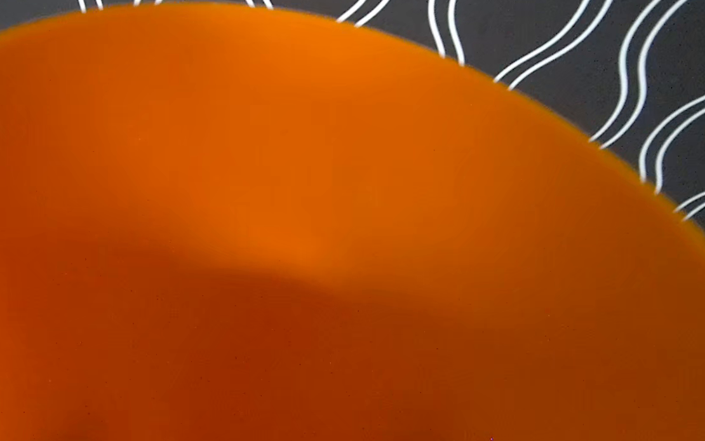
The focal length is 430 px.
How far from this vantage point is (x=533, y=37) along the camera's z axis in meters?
0.207

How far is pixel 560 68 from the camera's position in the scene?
217mm

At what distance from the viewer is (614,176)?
2.48 inches

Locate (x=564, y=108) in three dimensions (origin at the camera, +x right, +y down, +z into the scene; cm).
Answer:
(9.7, -5.0, 23.1)

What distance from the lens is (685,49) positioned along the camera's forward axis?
21.6 cm

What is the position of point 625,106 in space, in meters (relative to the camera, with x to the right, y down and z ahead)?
(0.122, -0.050, 0.232)

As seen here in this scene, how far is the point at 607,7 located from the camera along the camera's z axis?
20.1 centimetres

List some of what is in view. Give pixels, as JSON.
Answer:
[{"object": "orange bowl", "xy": [255, 237]}]

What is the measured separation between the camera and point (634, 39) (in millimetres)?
211

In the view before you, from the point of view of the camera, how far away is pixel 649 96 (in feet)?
0.754

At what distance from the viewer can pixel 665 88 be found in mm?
227
